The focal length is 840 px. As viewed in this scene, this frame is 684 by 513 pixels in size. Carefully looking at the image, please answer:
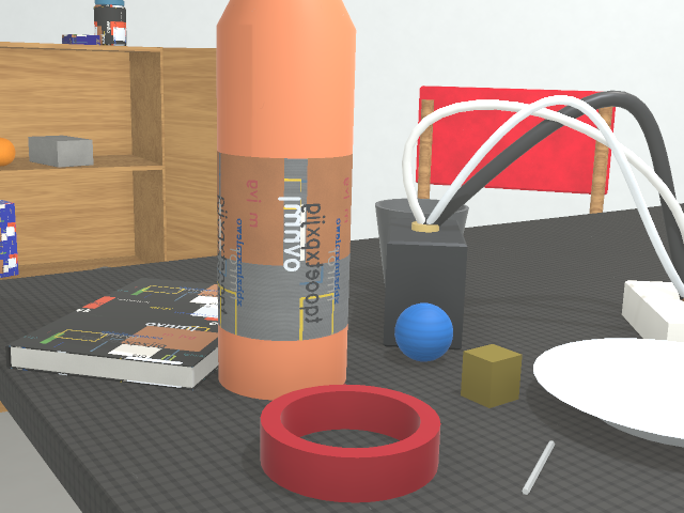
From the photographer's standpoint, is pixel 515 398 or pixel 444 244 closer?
pixel 515 398

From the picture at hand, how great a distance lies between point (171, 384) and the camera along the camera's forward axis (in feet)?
1.83

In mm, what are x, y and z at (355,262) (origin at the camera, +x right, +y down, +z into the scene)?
(15, 6, 932)

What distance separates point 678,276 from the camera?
0.67 metres

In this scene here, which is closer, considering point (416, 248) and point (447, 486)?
point (447, 486)

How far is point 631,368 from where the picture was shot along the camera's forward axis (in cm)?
59.4

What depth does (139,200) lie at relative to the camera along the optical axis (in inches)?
96.72

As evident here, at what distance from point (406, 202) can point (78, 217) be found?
1.81 meters

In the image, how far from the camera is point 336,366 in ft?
1.82

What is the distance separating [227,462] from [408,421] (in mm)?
104

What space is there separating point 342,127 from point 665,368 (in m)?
0.29

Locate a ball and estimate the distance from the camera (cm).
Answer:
(423, 331), 59.7 cm

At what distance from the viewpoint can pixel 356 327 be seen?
697 millimetres

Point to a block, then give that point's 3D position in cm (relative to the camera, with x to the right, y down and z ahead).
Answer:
(491,375), at (9.4, 7.5, 53.2)

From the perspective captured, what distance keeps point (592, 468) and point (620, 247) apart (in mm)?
642

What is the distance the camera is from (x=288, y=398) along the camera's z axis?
482 mm

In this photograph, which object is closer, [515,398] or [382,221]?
[515,398]

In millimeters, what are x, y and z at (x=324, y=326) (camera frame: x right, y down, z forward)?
(-11, 45, 540)

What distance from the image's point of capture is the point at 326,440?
48.4 centimetres
